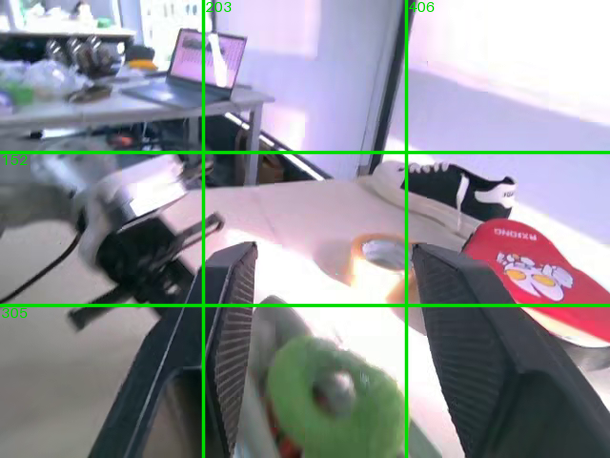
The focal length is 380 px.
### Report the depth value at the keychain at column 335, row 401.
0.182m.

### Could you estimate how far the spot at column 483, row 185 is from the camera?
0.703m.

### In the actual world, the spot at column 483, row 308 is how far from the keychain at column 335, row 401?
0.136m.

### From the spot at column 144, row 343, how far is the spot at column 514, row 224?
0.584m.

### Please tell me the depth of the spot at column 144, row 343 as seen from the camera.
0.064m.

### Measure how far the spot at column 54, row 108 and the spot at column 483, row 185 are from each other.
1.184m.

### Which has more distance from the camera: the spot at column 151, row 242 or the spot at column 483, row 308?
The spot at column 151, row 242.

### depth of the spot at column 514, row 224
0.541m.

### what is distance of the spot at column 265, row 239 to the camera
0.577m.

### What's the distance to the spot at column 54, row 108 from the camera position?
1.111m.

